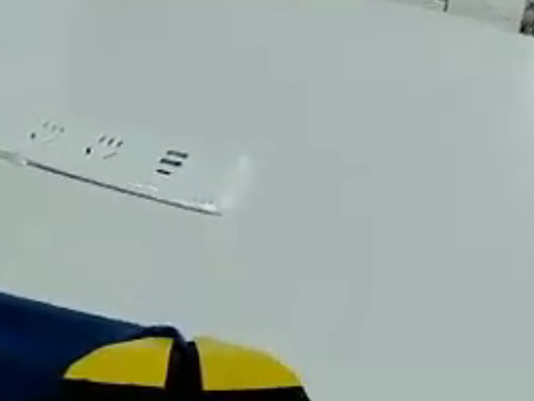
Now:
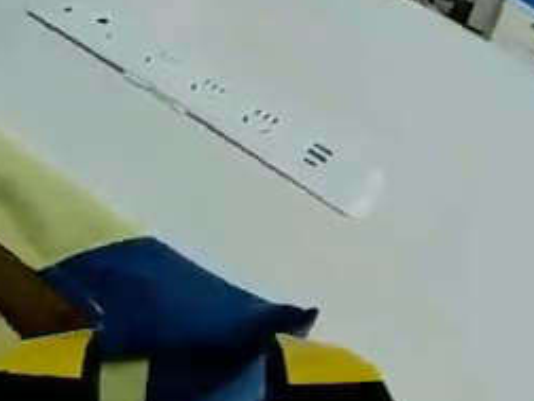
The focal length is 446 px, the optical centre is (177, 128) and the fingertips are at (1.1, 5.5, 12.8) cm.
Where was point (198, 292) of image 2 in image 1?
[30, 347]
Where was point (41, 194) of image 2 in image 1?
out of view
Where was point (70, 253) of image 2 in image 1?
out of view
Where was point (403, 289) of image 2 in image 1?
[297, 269]
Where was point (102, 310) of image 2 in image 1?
out of view
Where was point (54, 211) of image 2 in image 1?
out of view
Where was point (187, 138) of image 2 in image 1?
[33, 188]
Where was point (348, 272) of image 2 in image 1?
[227, 271]
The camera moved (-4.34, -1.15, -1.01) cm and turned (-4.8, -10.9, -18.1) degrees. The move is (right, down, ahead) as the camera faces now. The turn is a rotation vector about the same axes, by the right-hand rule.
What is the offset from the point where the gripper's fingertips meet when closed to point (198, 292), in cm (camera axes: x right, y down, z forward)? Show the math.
Match in image 1: (30, 347)
Lens distortion: too large to triangulate
Depth by eye ≈ 15.5 cm
Right of the camera ≈ 0.8 cm
Down from the camera ≈ 6.0 cm
From the fingertips = (right, down, depth) − fingertips = (0.8, 6.0, 15.5) − (1.1, 5.5, 12.8) = (-0.3, 0.5, 2.7) cm
Is that point where the fingertips would close? no
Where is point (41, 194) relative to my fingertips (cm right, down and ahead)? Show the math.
Match in image 1: out of view, so can't triangulate
Depth by eye ≈ 18.5 cm
Right of the camera ≈ -5.9 cm
Down from the camera ≈ 2.8 cm
From the fingertips = (right, down, depth) − fingertips = (-5.9, 2.8, 18.5) − (1.1, 5.5, 12.8) = (-7.0, -2.7, 5.7) cm
Is that point where the fingertips would close? no
